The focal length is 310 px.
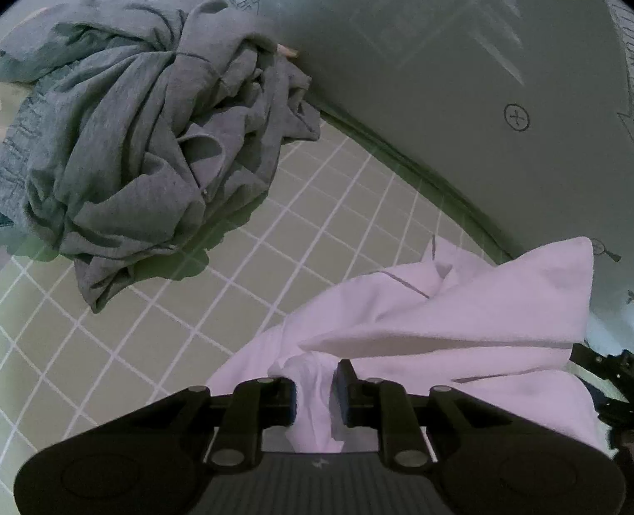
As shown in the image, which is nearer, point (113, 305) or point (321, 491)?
point (321, 491)

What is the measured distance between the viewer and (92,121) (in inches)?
5.38

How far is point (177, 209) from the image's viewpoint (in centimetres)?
16.9

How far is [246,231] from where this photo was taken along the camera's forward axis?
0.844 ft

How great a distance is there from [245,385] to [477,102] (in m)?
0.322

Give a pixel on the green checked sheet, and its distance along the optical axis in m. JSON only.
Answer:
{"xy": [161, 348], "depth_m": 0.181}

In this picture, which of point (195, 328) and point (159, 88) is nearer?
point (159, 88)

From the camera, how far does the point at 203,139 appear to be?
18.9cm

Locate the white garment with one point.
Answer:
[444,324]

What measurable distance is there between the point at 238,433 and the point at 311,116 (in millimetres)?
390

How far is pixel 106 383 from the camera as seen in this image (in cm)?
15.4

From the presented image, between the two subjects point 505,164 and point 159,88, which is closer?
point 159,88

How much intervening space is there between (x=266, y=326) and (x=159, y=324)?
77 mm

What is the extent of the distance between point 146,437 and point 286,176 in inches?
11.16

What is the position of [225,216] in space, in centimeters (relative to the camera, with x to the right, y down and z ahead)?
(-7.6, -3.5, 25.2)

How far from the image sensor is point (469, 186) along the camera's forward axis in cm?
34.9

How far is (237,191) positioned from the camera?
0.230 metres

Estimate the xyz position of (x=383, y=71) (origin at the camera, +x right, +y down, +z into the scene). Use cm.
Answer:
(7.4, -21.3, 30.3)

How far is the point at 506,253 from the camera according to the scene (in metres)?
0.391
